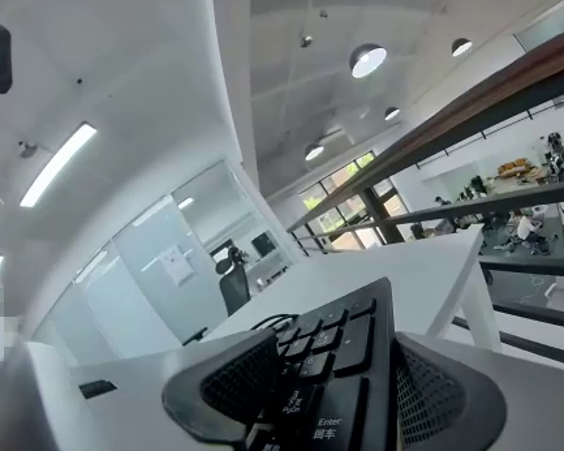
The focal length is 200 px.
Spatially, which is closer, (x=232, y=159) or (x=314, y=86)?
(x=232, y=159)

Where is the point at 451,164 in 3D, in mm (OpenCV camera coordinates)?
(5088, -2002, 4537)

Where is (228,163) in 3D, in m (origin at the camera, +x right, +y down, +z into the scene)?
(-0.767, -0.866, 2.773)

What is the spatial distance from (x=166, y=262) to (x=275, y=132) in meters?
3.598

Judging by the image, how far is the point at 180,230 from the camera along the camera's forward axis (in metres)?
2.667

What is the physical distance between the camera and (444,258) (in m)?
0.268

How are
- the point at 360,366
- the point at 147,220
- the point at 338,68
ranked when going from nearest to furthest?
the point at 360,366 → the point at 147,220 → the point at 338,68

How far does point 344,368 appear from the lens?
0.235 ft

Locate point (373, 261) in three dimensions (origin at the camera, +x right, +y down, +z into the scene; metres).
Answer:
(0.245, 0.098, 0.488)

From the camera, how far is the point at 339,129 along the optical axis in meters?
4.712

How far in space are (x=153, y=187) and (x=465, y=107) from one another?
3262 millimetres

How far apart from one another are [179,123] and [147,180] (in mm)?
894

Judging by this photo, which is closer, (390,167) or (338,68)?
(390,167)

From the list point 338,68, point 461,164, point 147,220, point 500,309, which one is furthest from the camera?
point 461,164

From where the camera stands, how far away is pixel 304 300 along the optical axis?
565 millimetres

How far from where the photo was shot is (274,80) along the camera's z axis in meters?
3.035

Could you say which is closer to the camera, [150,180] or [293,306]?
[293,306]

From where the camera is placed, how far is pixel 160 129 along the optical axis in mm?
2455

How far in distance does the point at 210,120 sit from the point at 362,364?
3.333 m

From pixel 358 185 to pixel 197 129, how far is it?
9.339ft

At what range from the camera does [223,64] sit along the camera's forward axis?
45.40 inches

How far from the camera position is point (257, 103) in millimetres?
3396

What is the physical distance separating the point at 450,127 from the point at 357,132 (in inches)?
218.70
